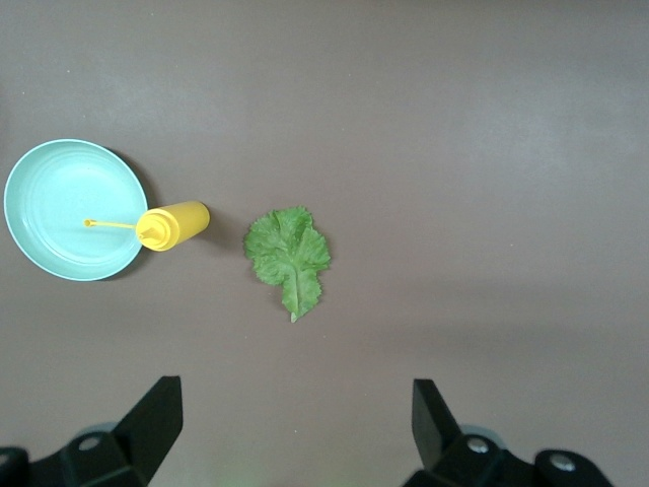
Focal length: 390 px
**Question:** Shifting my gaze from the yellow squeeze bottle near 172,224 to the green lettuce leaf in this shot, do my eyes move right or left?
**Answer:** right

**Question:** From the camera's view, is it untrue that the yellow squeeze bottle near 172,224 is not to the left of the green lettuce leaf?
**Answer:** yes

